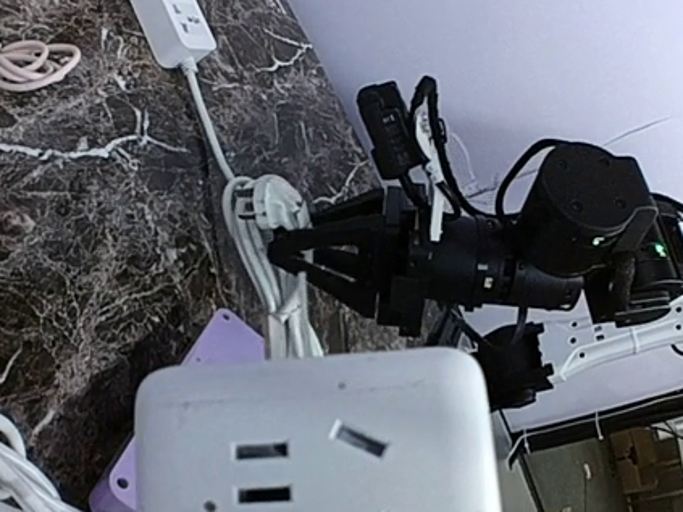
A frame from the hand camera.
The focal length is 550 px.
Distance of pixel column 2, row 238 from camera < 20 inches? Yes.
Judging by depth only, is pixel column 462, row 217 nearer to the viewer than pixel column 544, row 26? Yes.
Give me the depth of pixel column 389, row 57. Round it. Roughly 30 inches.
